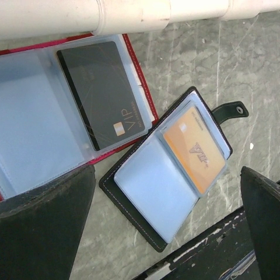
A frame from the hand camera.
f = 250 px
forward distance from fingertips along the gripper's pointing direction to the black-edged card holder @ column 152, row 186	4.0 centimetres
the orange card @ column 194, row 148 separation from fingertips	13.2 centimetres
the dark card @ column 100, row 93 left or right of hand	left
